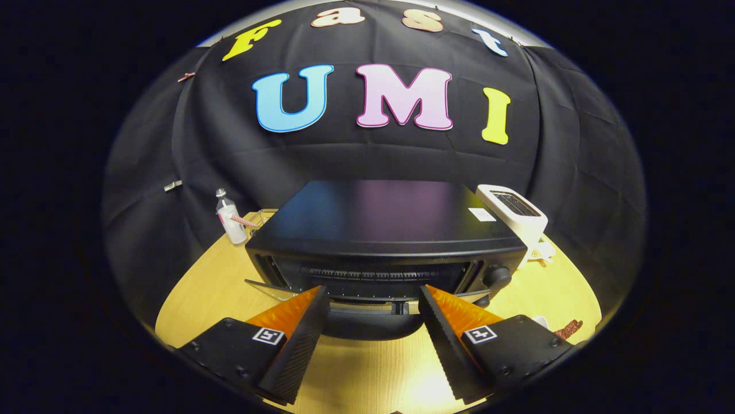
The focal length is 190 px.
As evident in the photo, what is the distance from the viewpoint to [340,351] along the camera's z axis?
0.199 metres

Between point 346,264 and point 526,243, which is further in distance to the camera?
point 526,243

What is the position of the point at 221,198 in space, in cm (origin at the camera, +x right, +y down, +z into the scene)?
(-39.2, -4.9, 37.2)

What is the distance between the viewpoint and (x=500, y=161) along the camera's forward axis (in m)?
0.683

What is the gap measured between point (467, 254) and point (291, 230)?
0.180m

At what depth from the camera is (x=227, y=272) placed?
0.335 m

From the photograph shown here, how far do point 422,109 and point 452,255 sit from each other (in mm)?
652

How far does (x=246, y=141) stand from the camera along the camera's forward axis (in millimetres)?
546

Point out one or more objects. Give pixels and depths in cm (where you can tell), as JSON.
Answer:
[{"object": "upright clear plastic bottle", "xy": [230, 218]}, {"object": "small white label", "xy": [481, 214], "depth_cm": 21.9}, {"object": "toaster oven", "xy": [386, 230], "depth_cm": 19.0}, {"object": "pale wooden tabletop", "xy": [534, 299]}, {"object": "small clear container", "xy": [258, 219]}, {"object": "wire rack", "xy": [376, 275]}]

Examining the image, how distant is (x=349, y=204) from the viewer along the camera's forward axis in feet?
0.798

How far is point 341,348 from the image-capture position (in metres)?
0.204

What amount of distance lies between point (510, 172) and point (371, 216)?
864mm

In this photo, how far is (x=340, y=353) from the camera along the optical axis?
0.642 ft

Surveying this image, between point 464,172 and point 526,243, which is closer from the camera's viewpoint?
point 526,243

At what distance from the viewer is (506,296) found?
26.3 cm

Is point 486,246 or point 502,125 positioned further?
point 502,125

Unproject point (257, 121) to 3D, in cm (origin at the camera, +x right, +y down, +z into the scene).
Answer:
(-43.5, -40.2, 52.6)

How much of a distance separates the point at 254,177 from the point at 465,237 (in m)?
0.736
